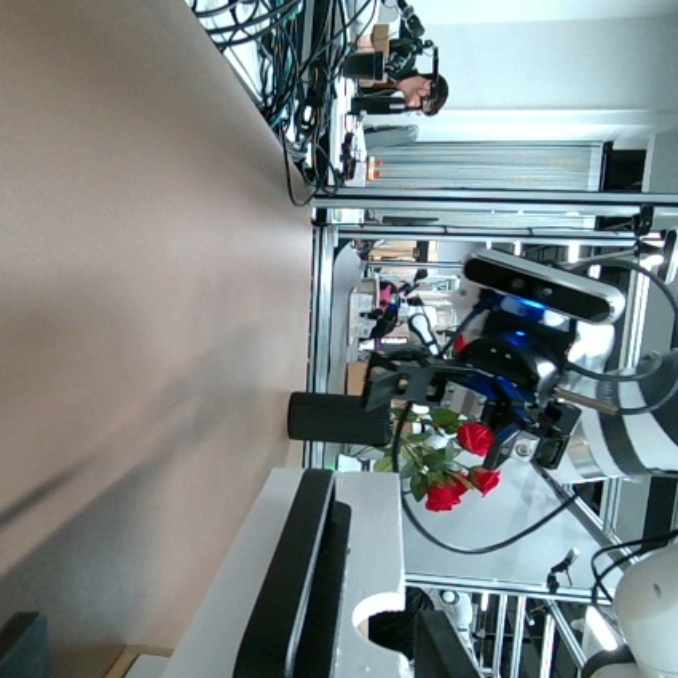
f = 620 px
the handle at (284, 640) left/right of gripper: right
